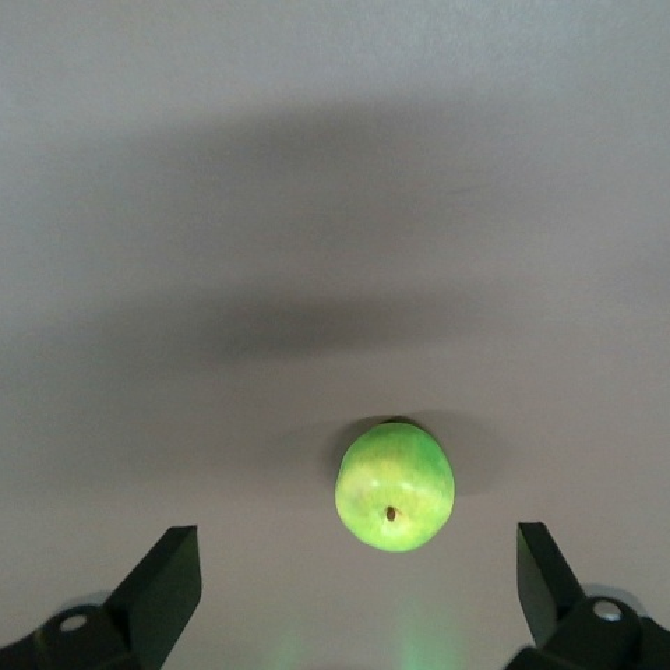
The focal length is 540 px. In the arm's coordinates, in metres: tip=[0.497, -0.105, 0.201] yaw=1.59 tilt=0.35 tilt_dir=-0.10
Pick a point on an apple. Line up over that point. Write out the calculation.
Apple: at (395, 489)
Going straight down, the gripper lands at: (387, 289)
Offset right in the image ≈ 0.007 m
Offset up in the image ≈ -0.112 m
Image right, in the arm's axes = (cos(yaw), sin(yaw)) = (cos(1.59), sin(1.59)) = (-0.019, 1.000)
Image up, in the arm's axes = (-sin(yaw), cos(yaw)) = (-1.000, -0.019)
Move = offset right · image right + offset up · image up = 0.007 · (-0.019, 1.000) + (-0.112) · (-1.000, -0.019) = (0.112, 0.009) m
New position = tip + move = (0.497, -0.105) + (0.112, 0.009) = (0.609, -0.096) m
Distance to move = √(0.112² + 0.009²) = 0.112 m
Lined up already (within 0.02 m)? 0.112 ≥ 0.02, so no
